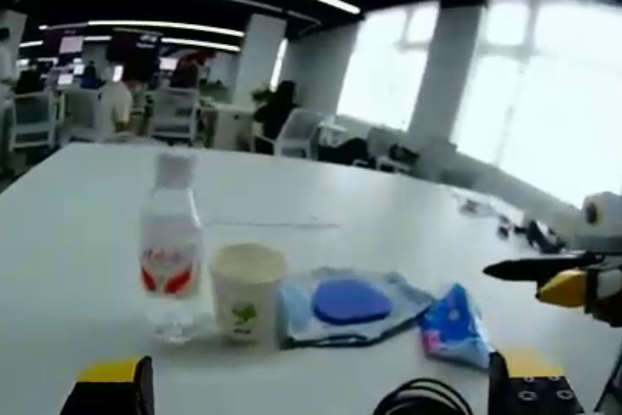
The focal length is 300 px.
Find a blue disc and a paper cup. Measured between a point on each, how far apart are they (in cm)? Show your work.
Blue disc: pixel (348, 304), depth ≈ 36.7 cm
Paper cup: pixel (248, 292), depth ≈ 25.3 cm
Difference in the image plane ≈ 10.7 cm
Depth difference = 36.7 - 25.3 = 11.4 cm
Straight-line distance = sqrt(difference in the image plane^2 + depth difference^2) = sqrt(10.7^2 + 11.4^2) = 15.6 cm
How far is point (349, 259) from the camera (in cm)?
50.1
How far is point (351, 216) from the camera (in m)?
0.699
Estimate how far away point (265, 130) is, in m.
2.911
